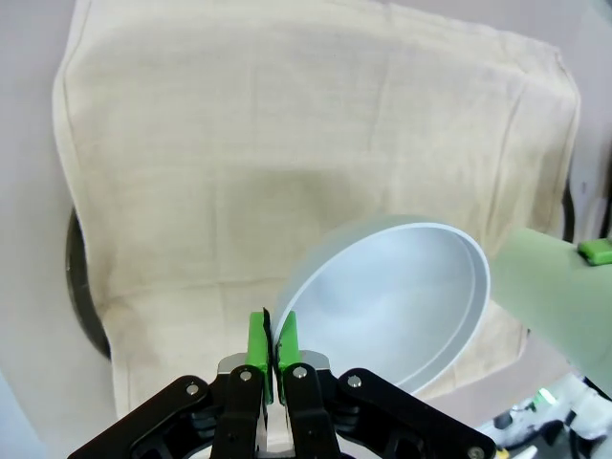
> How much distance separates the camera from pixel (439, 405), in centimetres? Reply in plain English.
Pixel (439, 405) sits 35.0 cm from the camera.
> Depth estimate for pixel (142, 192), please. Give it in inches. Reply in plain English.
Pixel (142, 192) lies at roughly 7.3 in from the camera.
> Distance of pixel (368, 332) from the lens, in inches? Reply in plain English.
Relative to the camera, pixel (368, 332) sits at a depth of 7.3 in.
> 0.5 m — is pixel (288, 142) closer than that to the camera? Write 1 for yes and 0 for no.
1
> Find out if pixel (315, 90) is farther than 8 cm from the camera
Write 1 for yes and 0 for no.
1
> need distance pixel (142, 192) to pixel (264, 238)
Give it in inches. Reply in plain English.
The distance separating pixel (142, 192) and pixel (264, 238) is roughly 3.1 in.
